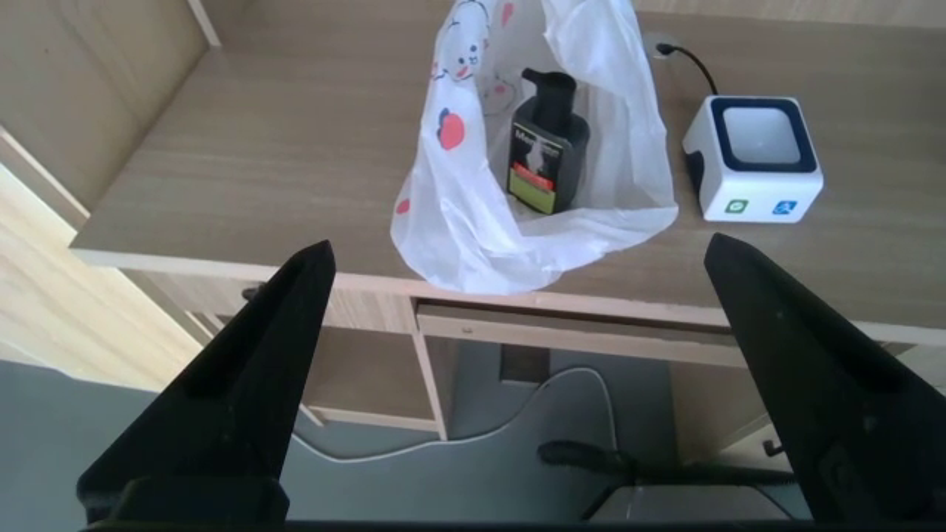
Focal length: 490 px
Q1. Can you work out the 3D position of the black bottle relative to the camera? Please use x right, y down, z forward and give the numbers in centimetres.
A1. 6.3, -12.1, 40.6

